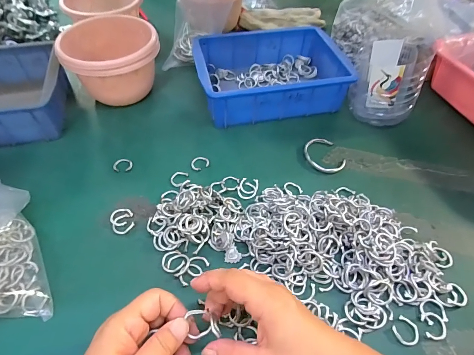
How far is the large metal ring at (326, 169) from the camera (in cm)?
45.3
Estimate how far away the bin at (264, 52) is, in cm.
53.0
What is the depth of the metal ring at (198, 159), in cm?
44.0
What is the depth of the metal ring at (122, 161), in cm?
43.5
